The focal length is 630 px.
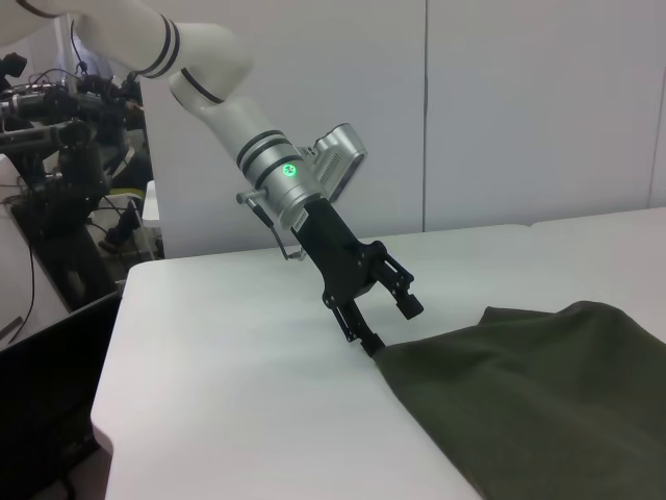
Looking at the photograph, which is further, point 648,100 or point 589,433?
point 648,100

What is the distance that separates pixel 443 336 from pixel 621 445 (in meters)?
0.202

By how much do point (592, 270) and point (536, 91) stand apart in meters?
0.305

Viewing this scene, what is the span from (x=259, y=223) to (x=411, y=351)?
1.398ft

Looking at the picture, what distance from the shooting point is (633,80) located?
974 mm

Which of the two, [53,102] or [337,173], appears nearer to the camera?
[337,173]

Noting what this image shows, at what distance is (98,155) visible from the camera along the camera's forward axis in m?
1.640

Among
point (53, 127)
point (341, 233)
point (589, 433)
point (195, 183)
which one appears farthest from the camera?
point (53, 127)

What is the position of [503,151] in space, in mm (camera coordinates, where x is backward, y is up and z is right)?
(-977, 155, 253)

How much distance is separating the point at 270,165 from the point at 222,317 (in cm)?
22.4

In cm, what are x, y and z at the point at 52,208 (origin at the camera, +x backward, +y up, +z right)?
(-171.1, 11.6, -77.0)

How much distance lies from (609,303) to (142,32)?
550 millimetres

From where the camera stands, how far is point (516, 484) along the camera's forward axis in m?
0.425

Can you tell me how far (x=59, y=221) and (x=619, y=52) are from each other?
4.859 ft

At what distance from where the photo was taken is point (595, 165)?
1.018 meters

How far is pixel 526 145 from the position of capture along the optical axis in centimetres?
98.0

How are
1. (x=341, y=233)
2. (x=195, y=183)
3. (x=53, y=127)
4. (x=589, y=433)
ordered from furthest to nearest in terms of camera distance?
(x=53, y=127) → (x=195, y=183) → (x=341, y=233) → (x=589, y=433)

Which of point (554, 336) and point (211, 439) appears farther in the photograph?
point (554, 336)

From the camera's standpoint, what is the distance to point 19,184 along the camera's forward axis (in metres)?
1.811

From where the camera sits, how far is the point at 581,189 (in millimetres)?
1029

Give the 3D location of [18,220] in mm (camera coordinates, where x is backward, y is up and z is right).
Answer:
(-1767, 88, -890)

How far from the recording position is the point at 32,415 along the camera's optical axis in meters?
0.731

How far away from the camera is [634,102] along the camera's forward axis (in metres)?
0.989
